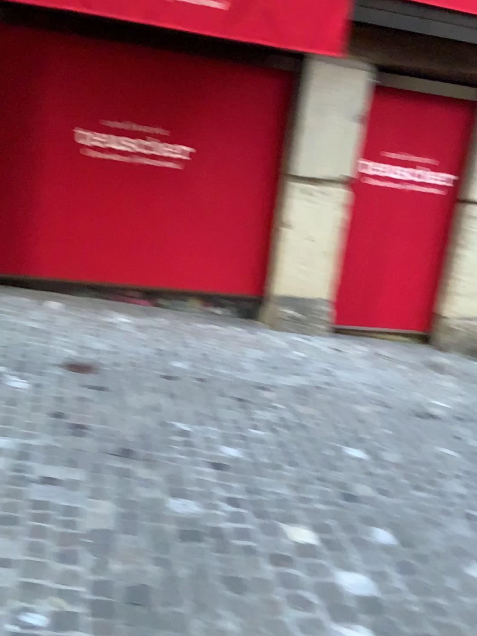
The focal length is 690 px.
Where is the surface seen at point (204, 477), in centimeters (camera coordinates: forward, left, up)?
(296, 15, -69)

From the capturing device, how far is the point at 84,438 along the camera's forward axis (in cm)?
312

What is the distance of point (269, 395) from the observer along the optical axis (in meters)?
4.20

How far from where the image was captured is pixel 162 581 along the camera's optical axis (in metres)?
2.15

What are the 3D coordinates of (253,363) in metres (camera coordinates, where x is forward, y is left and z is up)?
(4.82, -0.11, -0.32)

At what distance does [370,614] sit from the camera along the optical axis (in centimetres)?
218

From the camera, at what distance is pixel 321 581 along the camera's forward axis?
7.61 ft

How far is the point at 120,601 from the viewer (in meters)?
2.01

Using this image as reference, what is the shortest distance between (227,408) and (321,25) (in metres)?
2.57

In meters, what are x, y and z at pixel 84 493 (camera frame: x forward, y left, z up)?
(2.61, 0.59, -0.67)

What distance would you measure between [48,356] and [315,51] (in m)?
2.61

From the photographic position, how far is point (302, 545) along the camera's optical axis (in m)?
2.53

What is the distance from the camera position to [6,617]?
6.04ft

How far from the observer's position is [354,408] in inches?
167
